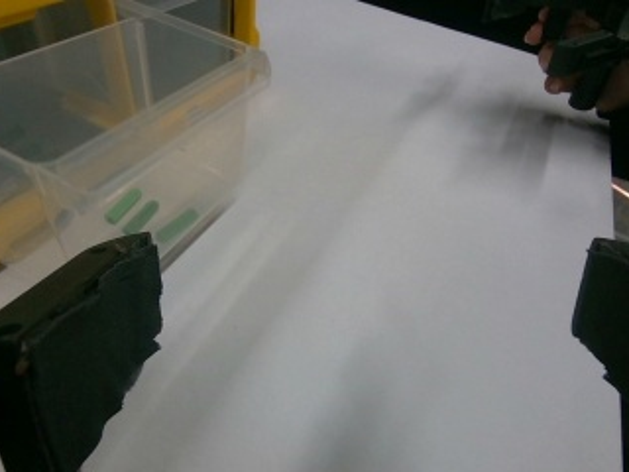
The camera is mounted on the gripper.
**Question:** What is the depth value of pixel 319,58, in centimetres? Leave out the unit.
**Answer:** 45.0

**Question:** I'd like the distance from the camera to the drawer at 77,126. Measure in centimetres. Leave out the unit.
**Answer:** 21.3

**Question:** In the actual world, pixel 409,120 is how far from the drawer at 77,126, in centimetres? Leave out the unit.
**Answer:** 27.0

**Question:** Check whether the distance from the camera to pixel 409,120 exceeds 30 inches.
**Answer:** Nope.

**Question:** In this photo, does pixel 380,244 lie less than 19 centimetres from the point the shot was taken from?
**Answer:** Nope.

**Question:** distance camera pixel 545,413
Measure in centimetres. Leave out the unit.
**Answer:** 20.3

